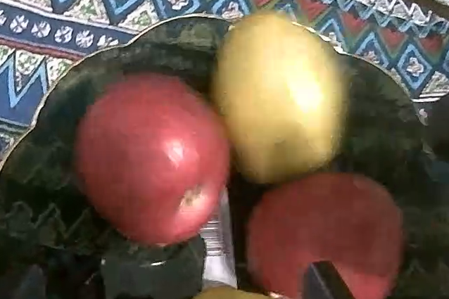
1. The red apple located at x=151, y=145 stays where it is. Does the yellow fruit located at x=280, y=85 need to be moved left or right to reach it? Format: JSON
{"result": "left"}
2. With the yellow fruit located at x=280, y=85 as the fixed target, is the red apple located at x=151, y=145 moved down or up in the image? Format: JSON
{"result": "up"}
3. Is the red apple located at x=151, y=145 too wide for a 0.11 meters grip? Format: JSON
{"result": false}
